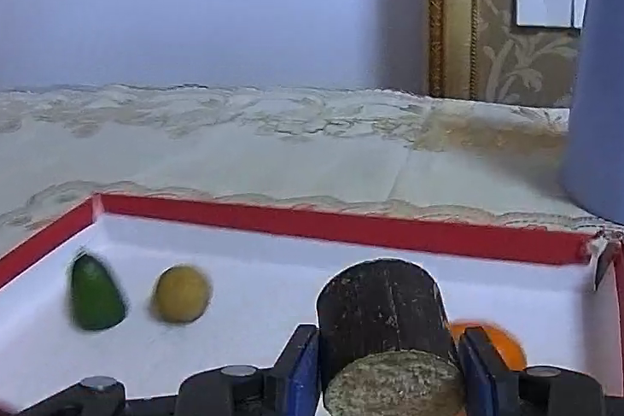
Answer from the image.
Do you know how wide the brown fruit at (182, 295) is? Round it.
approximately 3 cm
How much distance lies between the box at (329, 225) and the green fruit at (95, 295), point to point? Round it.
approximately 13 cm
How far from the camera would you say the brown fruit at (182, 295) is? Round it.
approximately 30 cm
